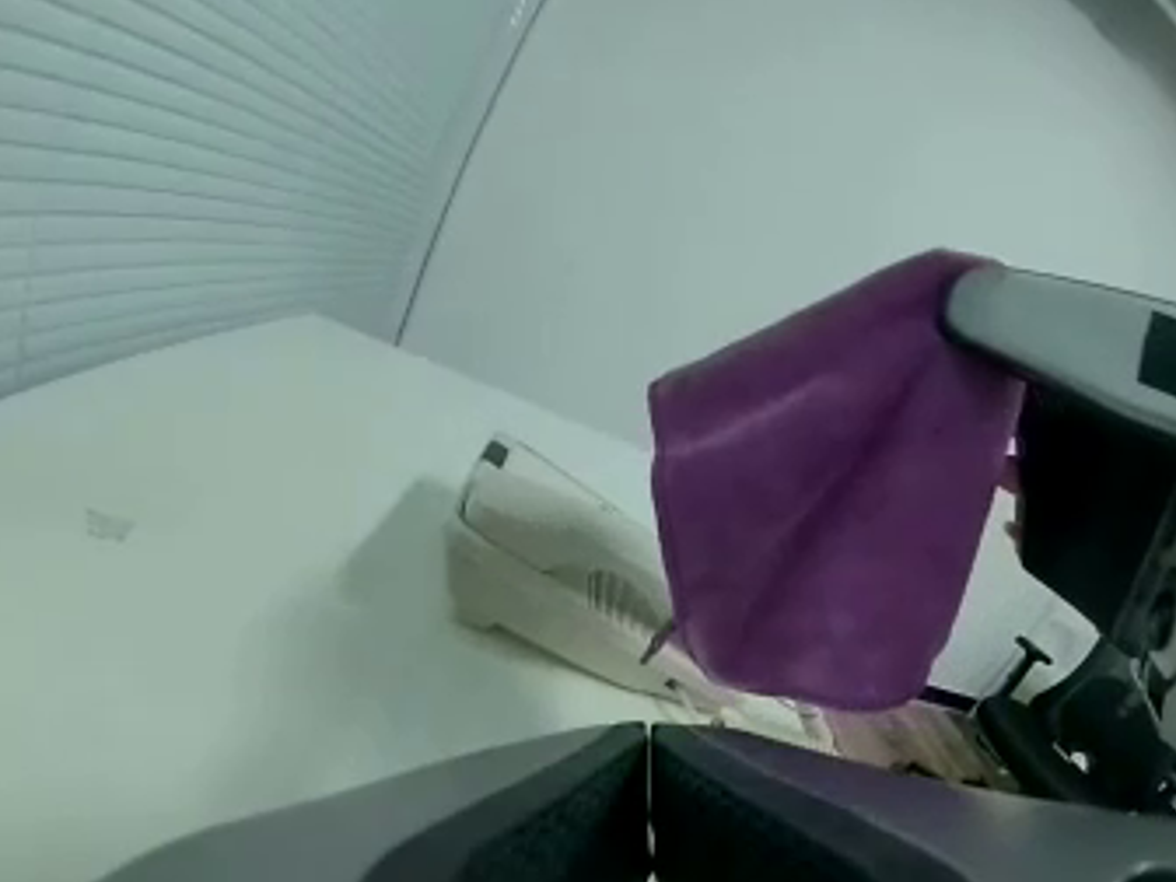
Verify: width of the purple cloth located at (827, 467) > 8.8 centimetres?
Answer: Yes
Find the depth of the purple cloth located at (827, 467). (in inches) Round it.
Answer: I'd say 7 inches.
